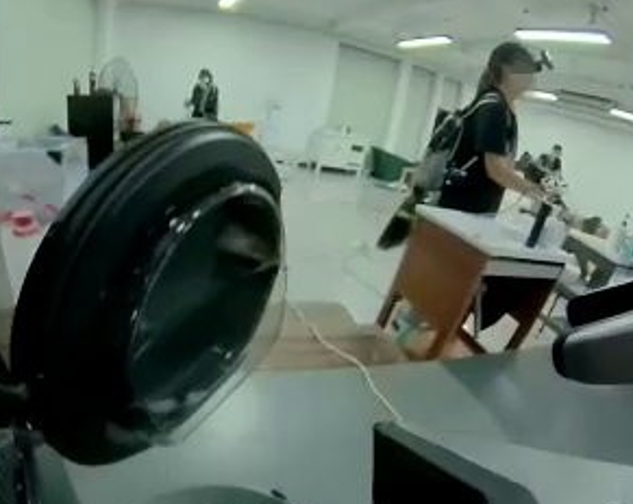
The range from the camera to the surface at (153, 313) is 27.8 cm.
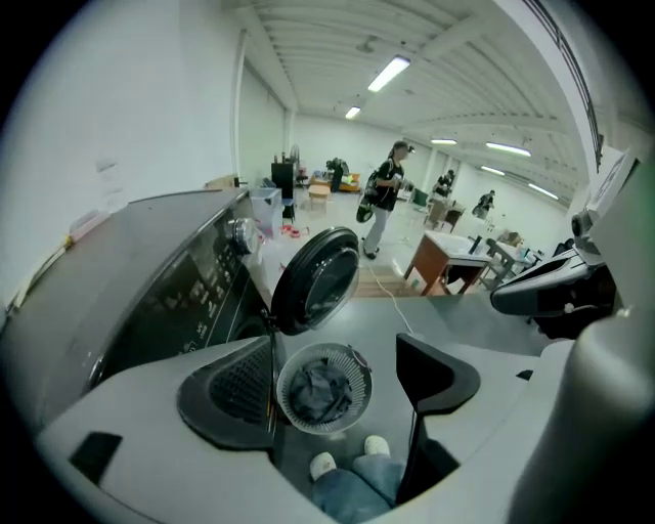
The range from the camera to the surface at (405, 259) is 217.7 cm.
